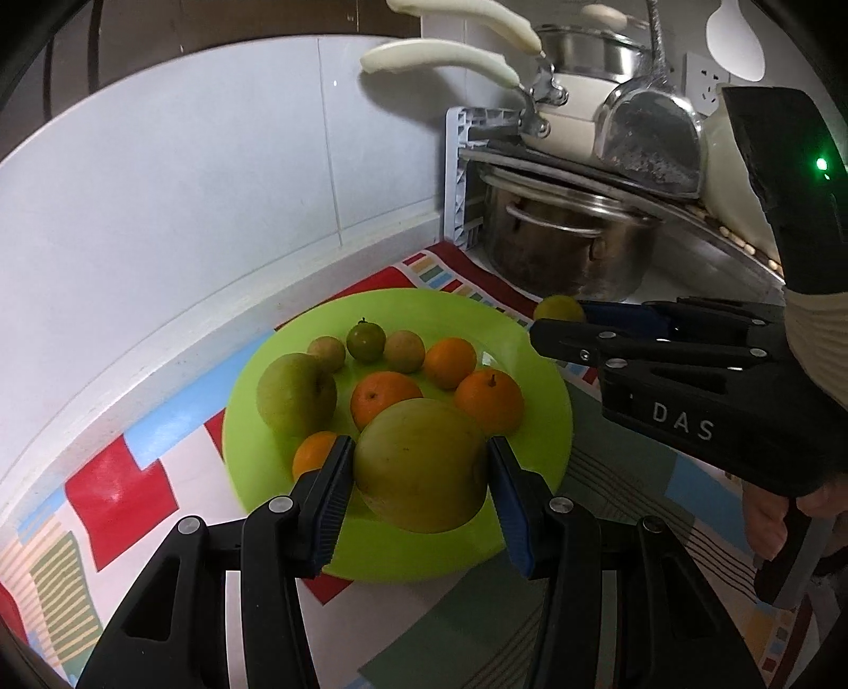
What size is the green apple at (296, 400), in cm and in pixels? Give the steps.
Physical span ≈ 4.8 cm
Opposite edges: (296, 352), (296, 438)
Apparent span = 438 - 352 = 86 px
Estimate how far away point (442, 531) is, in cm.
9.9
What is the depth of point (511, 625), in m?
0.12
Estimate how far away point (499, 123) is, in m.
0.29
